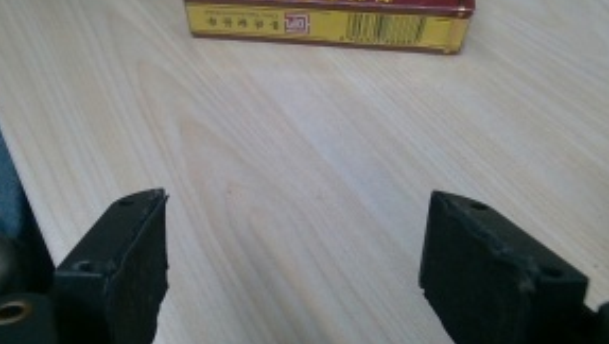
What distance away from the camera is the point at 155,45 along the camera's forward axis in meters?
0.214

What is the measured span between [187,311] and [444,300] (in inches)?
3.45

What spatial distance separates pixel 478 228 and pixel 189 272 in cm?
10.2

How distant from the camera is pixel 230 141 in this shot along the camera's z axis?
0.185 meters

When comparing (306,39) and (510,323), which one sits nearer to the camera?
(510,323)

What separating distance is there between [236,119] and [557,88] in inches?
5.17

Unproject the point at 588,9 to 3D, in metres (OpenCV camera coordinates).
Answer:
(0.127, -0.073, 0.226)

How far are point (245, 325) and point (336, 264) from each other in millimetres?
37

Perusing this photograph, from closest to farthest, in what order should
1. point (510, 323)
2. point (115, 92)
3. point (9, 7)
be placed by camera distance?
1. point (510, 323)
2. point (115, 92)
3. point (9, 7)

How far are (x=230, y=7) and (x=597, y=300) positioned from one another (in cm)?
17.4

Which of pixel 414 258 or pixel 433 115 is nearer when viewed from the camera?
pixel 414 258

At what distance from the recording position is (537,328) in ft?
0.237

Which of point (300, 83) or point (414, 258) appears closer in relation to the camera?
point (414, 258)

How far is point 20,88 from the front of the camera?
0.655 feet

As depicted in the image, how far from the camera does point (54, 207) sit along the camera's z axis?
0.168 meters

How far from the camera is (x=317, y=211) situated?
169mm

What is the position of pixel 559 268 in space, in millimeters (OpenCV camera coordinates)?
(38, 14, 73)

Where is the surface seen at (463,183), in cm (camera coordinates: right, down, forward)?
(5.7, 0.4, 17.7)

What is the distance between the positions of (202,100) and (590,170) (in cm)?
15.1

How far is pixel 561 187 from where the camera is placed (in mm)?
177

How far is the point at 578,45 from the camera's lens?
0.214 m

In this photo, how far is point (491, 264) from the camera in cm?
8.0

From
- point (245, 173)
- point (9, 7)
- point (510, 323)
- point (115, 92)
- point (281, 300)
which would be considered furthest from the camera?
point (9, 7)
